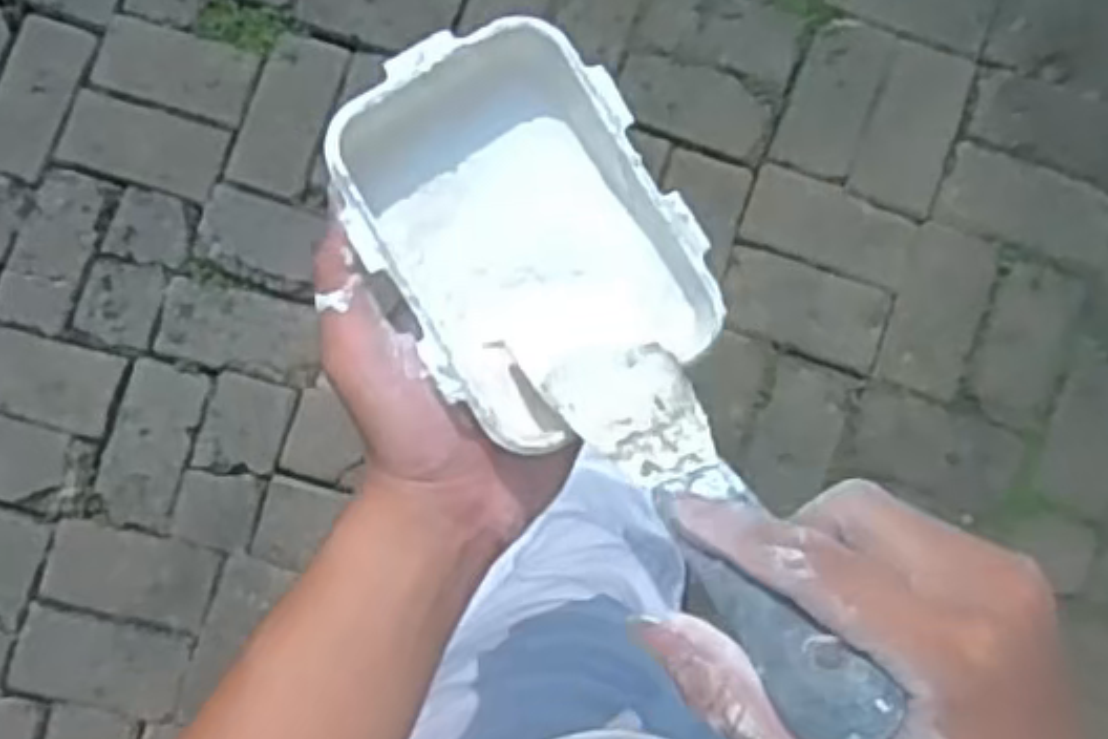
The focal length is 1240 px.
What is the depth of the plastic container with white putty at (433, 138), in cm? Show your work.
Endpoints: (349, 100), (565, 443)
Physical span ~ 14.4 cm
Apparent span = sqrt((565 - 349)**2 + (443 - 100)**2) = 405 px
Depth = focal length * physical span / apparent span = 1240 * 14.4 / 405 = 44.1 cm
